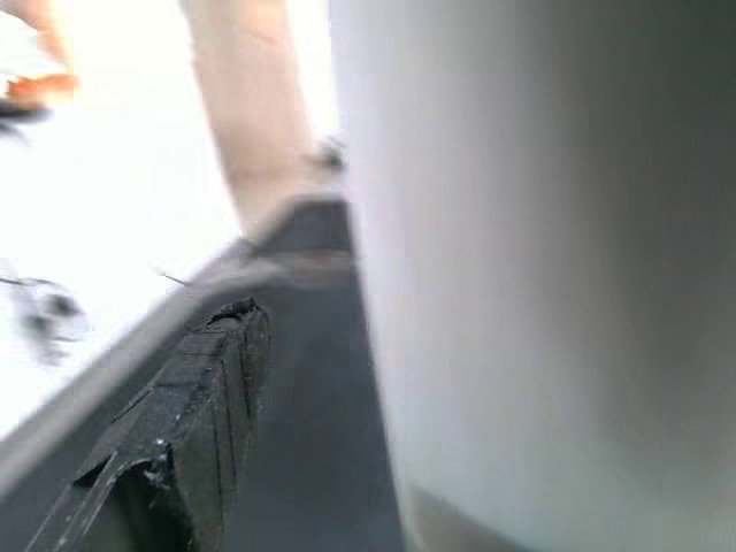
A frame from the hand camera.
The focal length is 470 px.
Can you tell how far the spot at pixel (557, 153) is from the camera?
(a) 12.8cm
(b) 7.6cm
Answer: b
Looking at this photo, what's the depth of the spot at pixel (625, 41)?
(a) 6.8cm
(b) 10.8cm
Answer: a
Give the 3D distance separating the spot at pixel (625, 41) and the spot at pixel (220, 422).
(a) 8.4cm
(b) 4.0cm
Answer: a
